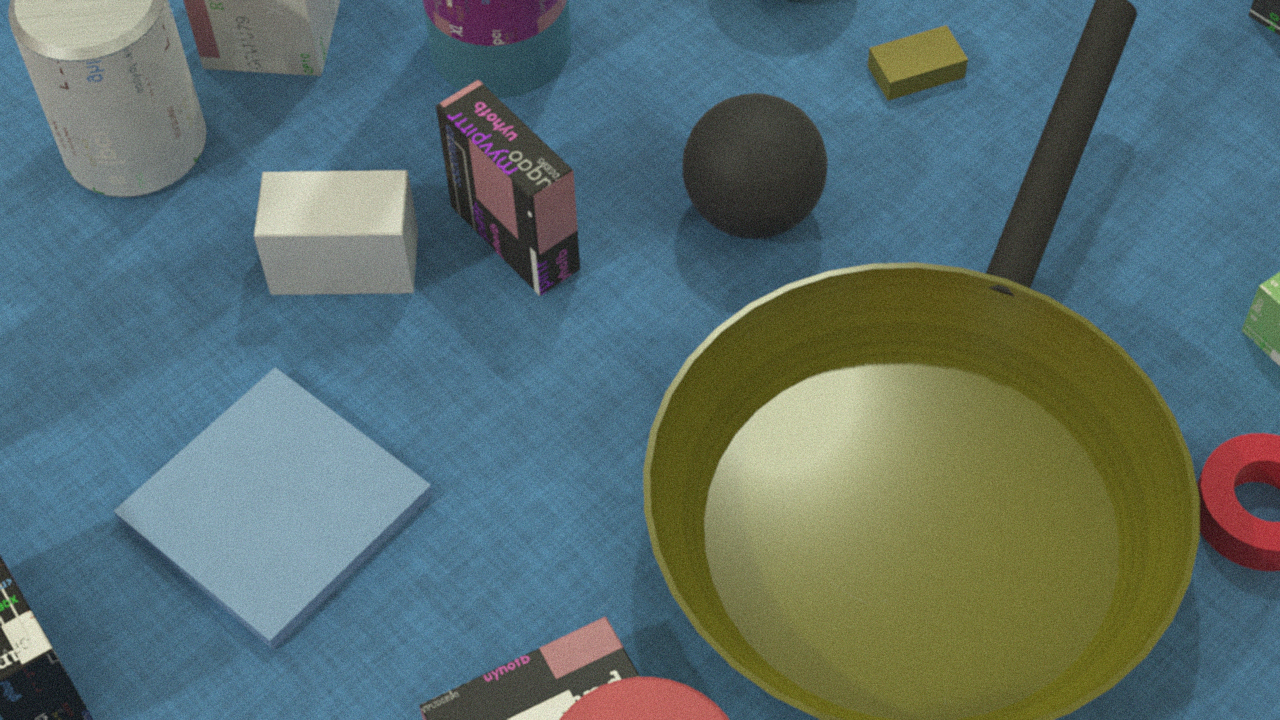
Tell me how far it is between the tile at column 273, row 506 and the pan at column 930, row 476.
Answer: 30.0 centimetres
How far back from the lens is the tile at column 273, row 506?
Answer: 91.9 centimetres
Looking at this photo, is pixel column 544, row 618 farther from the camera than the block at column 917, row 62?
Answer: No
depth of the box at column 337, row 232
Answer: 95.7 centimetres
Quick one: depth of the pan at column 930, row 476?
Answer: 92.7 centimetres
